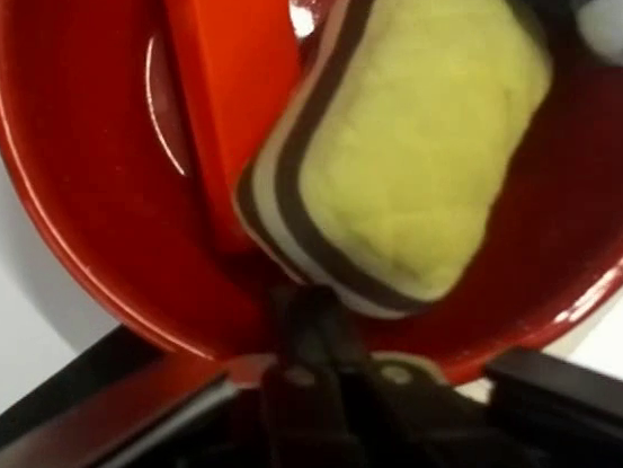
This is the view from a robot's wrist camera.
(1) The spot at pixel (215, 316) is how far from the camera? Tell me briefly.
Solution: Close to 19.5 cm.
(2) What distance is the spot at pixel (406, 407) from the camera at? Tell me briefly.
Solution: About 12.5 cm.
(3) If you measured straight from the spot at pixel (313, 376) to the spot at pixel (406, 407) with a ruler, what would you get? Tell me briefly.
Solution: ~1.5 cm
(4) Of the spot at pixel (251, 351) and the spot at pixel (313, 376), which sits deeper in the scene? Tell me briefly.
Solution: Farther: the spot at pixel (251, 351)
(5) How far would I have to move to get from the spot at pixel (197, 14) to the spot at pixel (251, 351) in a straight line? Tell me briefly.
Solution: Close to 8.4 cm.
